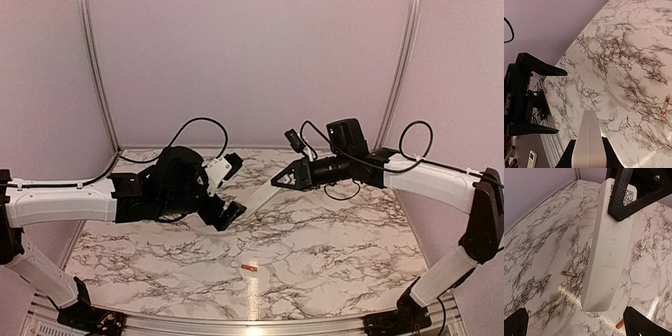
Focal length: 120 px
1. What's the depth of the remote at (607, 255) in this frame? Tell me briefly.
The remote at (607, 255) appears at a camera distance of 0.111 metres.
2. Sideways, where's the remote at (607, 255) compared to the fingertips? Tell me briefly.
The TCP must translate sideways to align with the remote at (607, 255), by 0.030 metres right.
